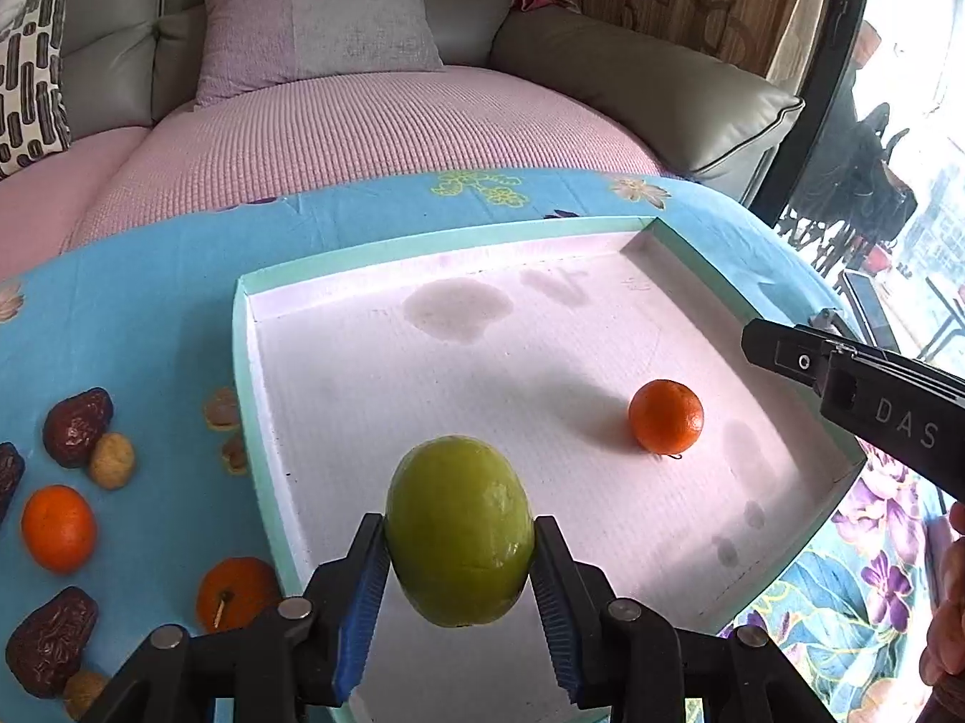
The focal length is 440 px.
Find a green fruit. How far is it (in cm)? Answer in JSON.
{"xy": [460, 527], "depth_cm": 9.5}
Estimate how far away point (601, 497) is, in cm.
17.6
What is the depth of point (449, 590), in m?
0.09
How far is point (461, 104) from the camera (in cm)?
44.1
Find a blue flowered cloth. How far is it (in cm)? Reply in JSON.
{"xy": [130, 314], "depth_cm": 21.1}
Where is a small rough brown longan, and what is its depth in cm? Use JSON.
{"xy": [114, 456], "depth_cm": 14.9}
